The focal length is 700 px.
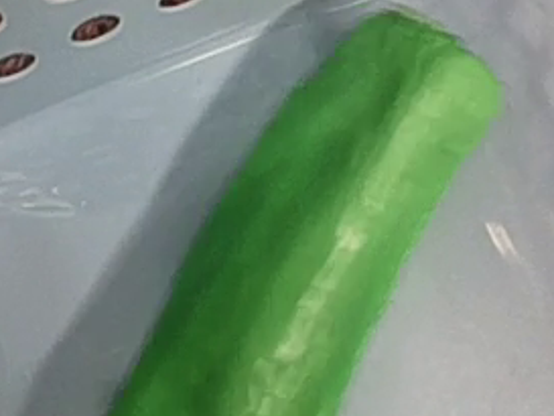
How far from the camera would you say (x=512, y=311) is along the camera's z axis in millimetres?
123

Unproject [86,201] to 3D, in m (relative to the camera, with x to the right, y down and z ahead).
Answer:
(-0.034, -0.001, 0.121)

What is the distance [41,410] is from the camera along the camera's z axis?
0.116m

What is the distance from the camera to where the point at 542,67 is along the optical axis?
12.9cm

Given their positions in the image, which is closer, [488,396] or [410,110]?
[410,110]

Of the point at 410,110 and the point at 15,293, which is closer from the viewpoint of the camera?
the point at 410,110

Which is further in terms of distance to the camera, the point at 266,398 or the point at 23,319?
the point at 23,319

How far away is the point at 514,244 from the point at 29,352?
9.1 cm

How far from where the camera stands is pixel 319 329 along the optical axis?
91 millimetres

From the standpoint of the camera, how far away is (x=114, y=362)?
118 mm

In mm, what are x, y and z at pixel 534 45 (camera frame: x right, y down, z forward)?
(51, -32, 130)

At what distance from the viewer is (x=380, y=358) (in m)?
0.121

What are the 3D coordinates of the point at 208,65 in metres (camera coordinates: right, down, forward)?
(-0.012, -0.026, 0.126)

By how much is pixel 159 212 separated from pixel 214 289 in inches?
1.19

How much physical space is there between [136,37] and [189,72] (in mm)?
16

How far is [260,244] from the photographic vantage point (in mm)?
96

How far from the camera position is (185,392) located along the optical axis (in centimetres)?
9.1

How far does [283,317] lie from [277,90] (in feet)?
0.164

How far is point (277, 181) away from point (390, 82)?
22mm

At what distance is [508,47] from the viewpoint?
5.09 inches

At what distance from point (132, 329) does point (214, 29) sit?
5.5 centimetres
